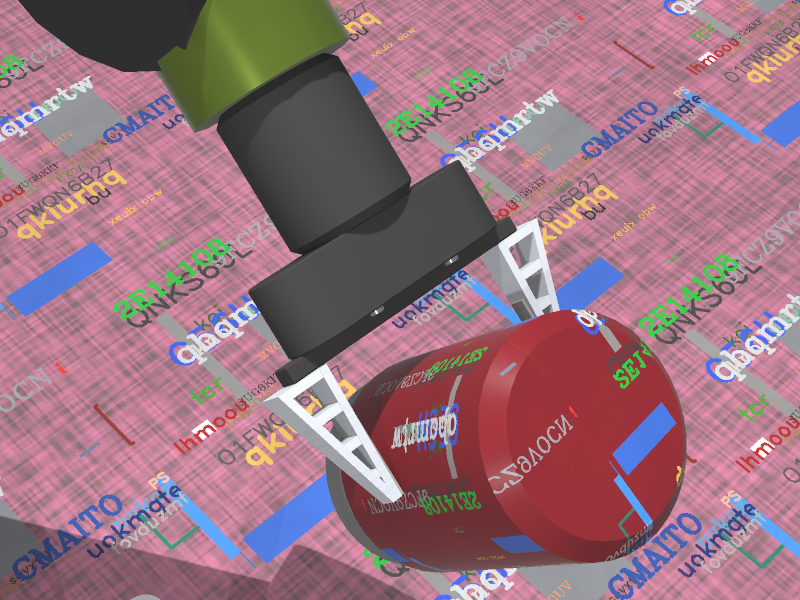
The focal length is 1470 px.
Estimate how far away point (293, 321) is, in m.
0.456
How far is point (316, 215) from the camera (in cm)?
46.2
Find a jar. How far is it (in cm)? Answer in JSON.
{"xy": [519, 449], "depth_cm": 42.7}
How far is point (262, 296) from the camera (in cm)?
45.9
